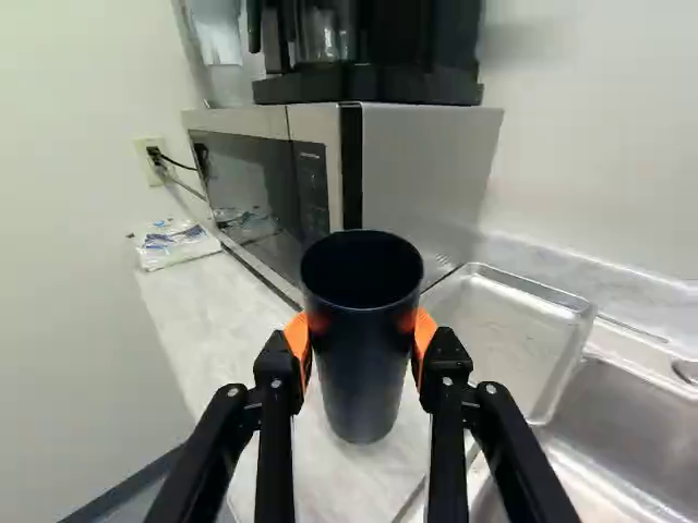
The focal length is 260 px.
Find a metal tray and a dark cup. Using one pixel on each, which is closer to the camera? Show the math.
Metal tray: pixel (513, 326), depth ≈ 44.5 cm
Dark cup: pixel (363, 371), depth ≈ 15.4 cm
Compare the depths: 15.4 < 44.5
Closer: dark cup
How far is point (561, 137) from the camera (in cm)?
45.0
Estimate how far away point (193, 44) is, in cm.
45.2
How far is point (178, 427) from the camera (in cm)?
98.8
